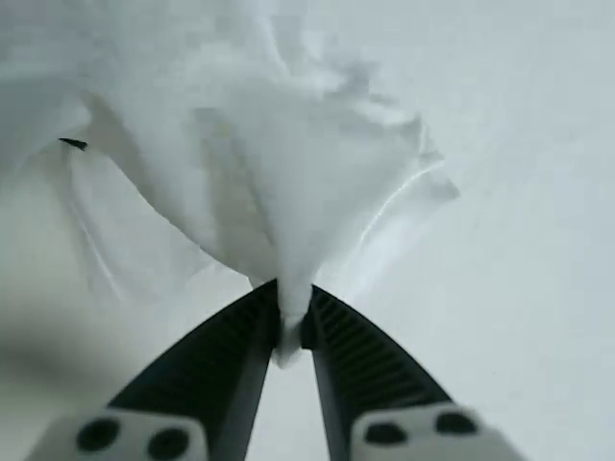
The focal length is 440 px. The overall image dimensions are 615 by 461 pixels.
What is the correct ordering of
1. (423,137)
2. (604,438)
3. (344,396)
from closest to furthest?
(344,396)
(423,137)
(604,438)

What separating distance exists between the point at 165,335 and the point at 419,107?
183 mm

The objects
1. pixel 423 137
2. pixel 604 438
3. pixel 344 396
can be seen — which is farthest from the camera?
pixel 604 438

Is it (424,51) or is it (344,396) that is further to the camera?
(424,51)

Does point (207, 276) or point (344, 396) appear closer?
point (344, 396)

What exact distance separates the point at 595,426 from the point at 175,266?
0.883 feet

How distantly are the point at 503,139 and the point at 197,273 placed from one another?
0.583 feet

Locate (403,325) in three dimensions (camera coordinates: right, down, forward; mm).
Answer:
(57, 57, 246)

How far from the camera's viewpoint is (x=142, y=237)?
22.8 centimetres

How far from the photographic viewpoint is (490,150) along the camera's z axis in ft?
0.77

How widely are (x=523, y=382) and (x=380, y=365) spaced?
0.710 ft

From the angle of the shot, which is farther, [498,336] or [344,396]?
[498,336]

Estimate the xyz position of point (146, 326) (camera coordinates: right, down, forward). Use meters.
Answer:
(-0.084, 0.055, 0.237)

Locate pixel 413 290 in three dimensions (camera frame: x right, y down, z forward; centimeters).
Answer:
(6.2, 3.7, 24.3)

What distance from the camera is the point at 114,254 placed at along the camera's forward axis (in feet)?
0.75

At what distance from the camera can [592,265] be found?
0.811ft

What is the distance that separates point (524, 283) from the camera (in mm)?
247

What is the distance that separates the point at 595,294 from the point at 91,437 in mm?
272

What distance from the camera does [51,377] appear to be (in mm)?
236

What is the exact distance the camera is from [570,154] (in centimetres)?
23.6

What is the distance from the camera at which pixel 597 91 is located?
0.23 metres

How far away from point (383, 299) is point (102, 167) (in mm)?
162

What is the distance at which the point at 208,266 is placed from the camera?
9.21 inches
